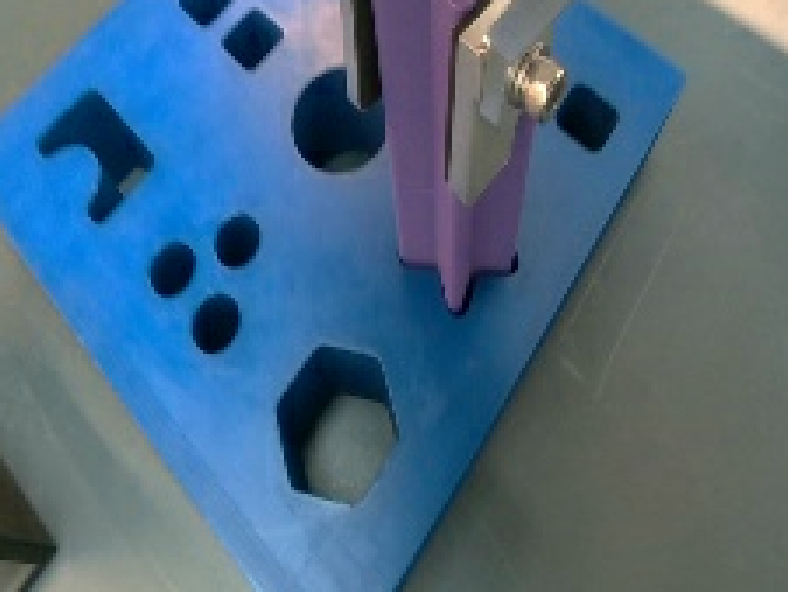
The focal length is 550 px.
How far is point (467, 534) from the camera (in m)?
0.220
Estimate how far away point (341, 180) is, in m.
0.224
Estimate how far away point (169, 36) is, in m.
0.254
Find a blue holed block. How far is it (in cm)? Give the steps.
Pixel: (197, 190)
Edge pixels: (32, 87), (515, 377)
Size in pixels = sqrt((515 - 32)^2 + (377 - 87)^2) = 563 px
Real size: about 23.0 cm
Depth = focal length * real size / size in pixels = 550 * 23.0 / 563 = 22.5 cm
